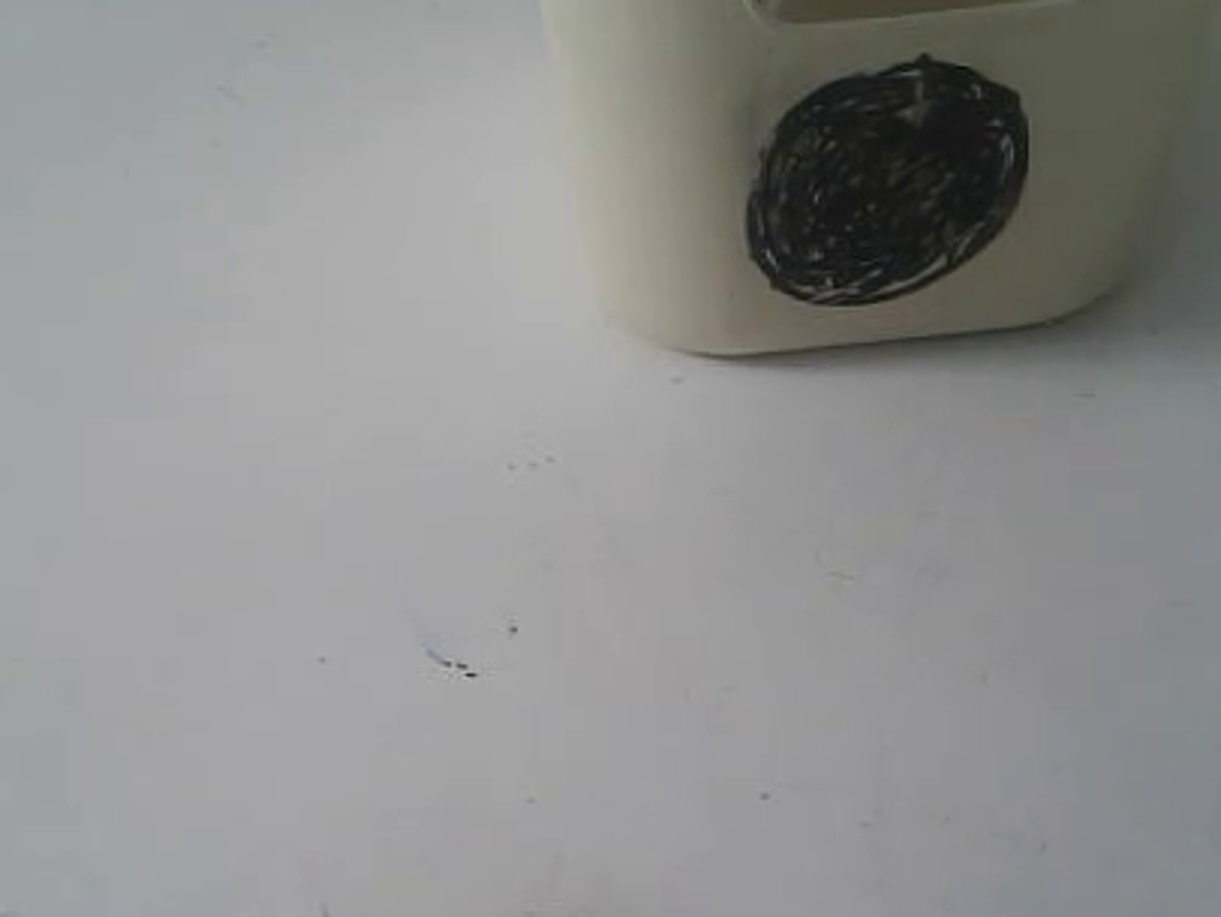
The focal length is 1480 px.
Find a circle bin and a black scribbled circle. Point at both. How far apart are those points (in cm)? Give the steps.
Circle bin: at (816, 163), depth ≈ 34.7 cm
Black scribbled circle: at (888, 181), depth ≈ 35.1 cm
Offset in the image plane ≈ 1.8 cm
Depth offset = 35.1 - 34.7 = 0.4 cm
Distance = √(offset in the image plane² + depth offset²) = √(1.8² + 0.4²) = 1.8 cm
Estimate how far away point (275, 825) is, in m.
0.292
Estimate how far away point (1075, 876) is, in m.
0.271
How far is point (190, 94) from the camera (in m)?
0.553
